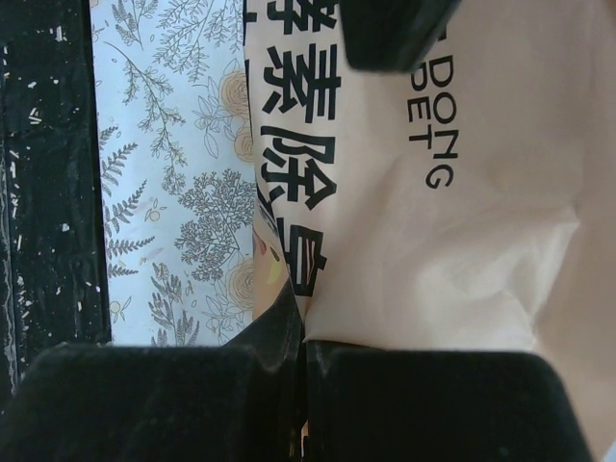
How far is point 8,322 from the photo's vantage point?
271 millimetres

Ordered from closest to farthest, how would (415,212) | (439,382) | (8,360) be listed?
(439,382) < (415,212) < (8,360)

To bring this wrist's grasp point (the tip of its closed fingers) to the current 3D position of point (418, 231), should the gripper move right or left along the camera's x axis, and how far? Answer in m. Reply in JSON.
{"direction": "right", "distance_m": 0.027}

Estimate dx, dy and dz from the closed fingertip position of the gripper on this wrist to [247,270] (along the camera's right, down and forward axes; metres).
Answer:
(-0.044, 0.008, 0.134)

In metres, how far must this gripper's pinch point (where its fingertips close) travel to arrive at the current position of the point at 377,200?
0.06

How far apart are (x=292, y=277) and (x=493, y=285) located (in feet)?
0.16

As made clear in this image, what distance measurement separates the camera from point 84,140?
0.28 metres

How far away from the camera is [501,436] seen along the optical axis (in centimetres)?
2.9

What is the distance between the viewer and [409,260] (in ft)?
0.27

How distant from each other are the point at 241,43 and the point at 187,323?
218 millimetres

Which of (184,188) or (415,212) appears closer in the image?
(415,212)

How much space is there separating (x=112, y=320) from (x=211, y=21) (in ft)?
0.79

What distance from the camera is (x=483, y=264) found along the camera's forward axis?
0.253 ft

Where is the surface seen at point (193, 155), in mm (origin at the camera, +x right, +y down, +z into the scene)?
(-87, -60, 286)

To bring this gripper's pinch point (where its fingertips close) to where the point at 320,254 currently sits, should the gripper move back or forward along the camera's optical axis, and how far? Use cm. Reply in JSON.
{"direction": "back", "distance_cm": 4.9}

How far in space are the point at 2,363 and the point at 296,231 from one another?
0.29 meters

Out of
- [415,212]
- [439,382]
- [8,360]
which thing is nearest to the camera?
[439,382]

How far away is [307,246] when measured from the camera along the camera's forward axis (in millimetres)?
101

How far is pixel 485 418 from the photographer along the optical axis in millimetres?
30

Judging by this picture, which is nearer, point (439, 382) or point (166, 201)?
point (439, 382)

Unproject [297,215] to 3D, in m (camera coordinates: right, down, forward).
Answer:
(-0.003, -0.005, 0.102)

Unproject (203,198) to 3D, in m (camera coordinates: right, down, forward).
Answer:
(-0.079, -0.027, 0.285)

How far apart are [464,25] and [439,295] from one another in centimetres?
6.1

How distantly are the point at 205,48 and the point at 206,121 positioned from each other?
0.06 m

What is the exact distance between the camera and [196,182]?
285 millimetres

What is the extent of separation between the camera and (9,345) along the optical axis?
0.884ft
